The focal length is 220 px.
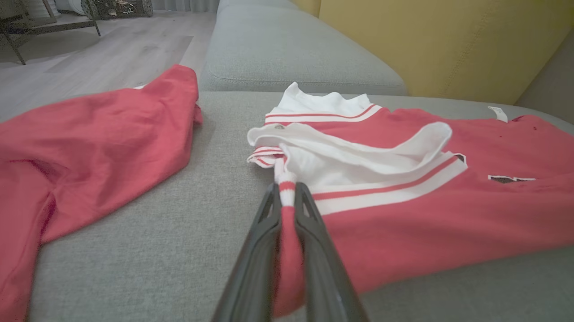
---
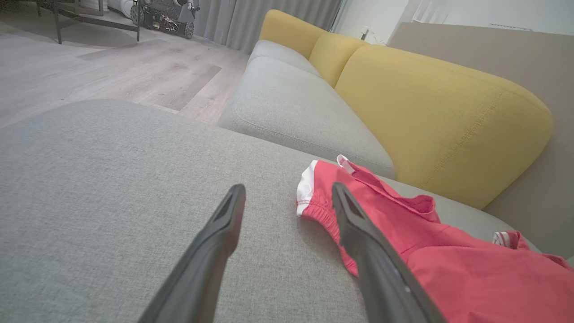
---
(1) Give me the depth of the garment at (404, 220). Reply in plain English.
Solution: Its depth is about 27.6 cm.
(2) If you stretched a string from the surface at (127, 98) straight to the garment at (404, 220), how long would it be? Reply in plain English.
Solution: Around 132.0 cm.
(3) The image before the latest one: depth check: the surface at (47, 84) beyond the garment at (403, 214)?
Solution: Yes
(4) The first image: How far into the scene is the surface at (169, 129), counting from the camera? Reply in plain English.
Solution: The surface at (169, 129) sits about 20.7 cm away.
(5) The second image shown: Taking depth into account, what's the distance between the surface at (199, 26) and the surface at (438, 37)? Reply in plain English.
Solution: Somewhere around 314.9 cm.
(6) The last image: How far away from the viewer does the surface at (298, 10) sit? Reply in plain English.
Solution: The depth is 311.9 cm.
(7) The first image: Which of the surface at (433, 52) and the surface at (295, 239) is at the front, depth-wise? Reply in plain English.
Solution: The surface at (295, 239) is closest.
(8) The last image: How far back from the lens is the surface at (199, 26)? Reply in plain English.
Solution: Roughly 309.5 cm from the viewpoint.
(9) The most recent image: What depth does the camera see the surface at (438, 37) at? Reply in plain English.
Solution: Roughly 118.0 cm from the viewpoint.
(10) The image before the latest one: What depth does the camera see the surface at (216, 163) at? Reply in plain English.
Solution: Approximately 21.1 cm.
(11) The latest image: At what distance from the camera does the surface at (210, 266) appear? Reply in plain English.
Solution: 6.7 cm or so.
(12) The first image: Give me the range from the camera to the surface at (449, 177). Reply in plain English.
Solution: Looks like 15.9 cm.
